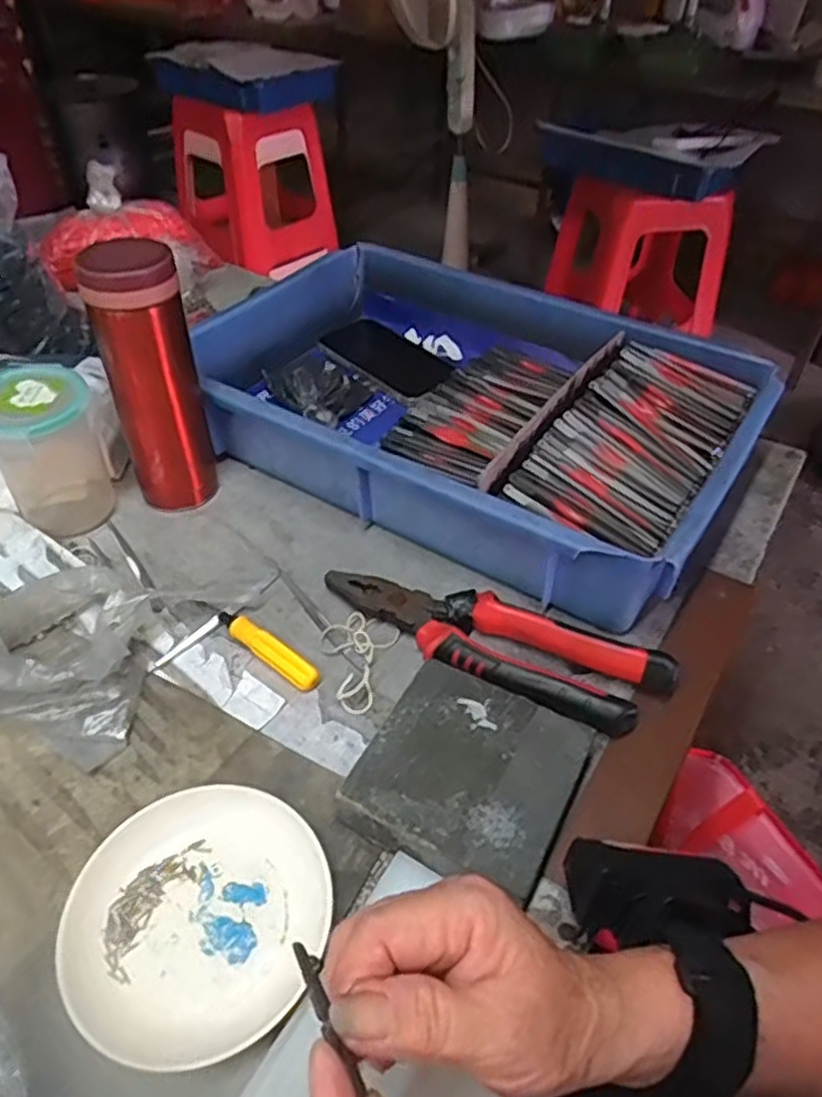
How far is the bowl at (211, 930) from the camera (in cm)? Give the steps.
Edge pixels: (195, 786), (193, 1071)
Real size across the view ≈ 13.2 cm
Size in the image = sqrt((195 - 193)^2 + (1071 - 786)^2) = 285 px
Focal length ≈ 740 px
Distance from the camera = focal length * real size / size in the image = 740 * 13.2 / 285 = 34.3 cm
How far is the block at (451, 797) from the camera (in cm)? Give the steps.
Edge pixels: (365, 747), (559, 832)
Real size across the view ≈ 11.3 cm
Size in the image = sqrt((559 - 365)^2 + (832 - 747)^2) = 212 px
Distance from the camera = focal length * real size / size in the image = 740 * 11.3 / 212 = 39.4 cm
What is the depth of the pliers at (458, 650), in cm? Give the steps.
Edge pixels: (325, 573), (673, 693)
Real size across the view ≈ 23.0 cm
Size in the image = sqrt((673 - 325)^2 + (693 - 573)^2) = 368 px
Distance from the camera = focal length * real size / size in the image = 740 * 23.0 / 368 = 46.2 cm
